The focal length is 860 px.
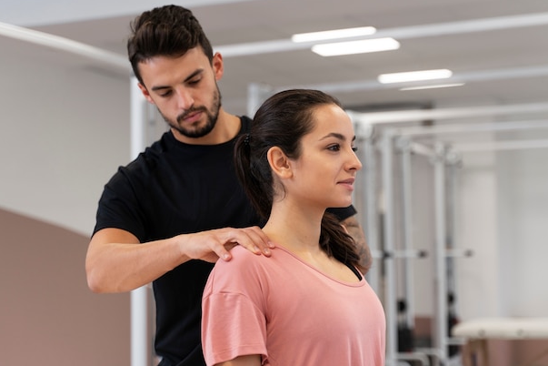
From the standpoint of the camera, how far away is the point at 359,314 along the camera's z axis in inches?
48.8

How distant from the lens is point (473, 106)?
7280mm

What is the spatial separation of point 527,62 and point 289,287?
16.9 feet

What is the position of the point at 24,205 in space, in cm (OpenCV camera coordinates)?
(-60, 5, 208)

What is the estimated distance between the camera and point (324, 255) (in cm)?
136

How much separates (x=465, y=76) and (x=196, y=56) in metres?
1.70

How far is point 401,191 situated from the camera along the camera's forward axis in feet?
19.2

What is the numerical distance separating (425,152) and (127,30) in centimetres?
294

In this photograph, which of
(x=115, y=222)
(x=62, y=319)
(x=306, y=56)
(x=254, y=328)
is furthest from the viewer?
(x=306, y=56)

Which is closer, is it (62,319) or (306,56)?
(62,319)

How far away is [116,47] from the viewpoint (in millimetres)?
5125

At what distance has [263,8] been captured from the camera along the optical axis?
411cm

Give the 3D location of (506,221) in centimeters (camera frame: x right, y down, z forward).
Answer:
(200, 33, 736)

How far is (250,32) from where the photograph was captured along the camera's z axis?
504 cm

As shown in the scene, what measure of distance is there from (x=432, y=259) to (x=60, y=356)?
569 centimetres

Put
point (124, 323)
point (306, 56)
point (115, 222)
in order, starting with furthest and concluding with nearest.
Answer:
1. point (306, 56)
2. point (124, 323)
3. point (115, 222)

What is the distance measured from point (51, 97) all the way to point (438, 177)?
15.1 ft

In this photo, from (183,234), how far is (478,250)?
20.1ft

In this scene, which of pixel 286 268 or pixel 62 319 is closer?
pixel 286 268

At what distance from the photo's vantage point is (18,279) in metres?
2.05

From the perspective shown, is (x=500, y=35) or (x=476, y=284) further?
(x=476, y=284)

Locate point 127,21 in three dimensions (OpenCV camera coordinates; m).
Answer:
(-0.74, -0.81, 4.34)

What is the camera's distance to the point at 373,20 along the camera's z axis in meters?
4.79
